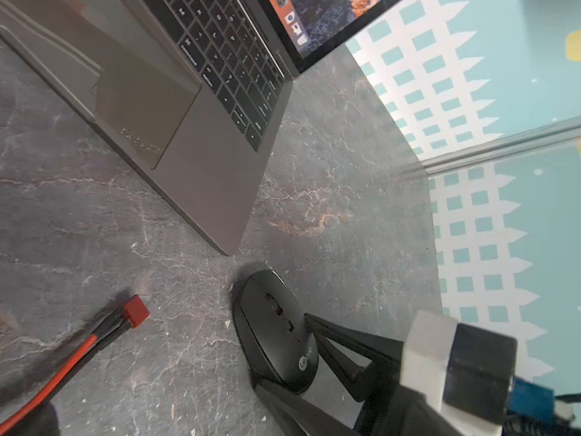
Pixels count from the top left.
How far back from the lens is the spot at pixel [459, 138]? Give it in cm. Roughly 87.4 cm.
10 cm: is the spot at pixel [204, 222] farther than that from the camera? yes
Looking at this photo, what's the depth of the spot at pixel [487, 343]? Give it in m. 0.198 m, roughly.
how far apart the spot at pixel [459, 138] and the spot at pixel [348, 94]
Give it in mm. Roughly 442 mm.
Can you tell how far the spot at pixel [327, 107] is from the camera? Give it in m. The spot at pixel [327, 107] sits about 0.465 m away.
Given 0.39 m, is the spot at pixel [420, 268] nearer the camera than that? no
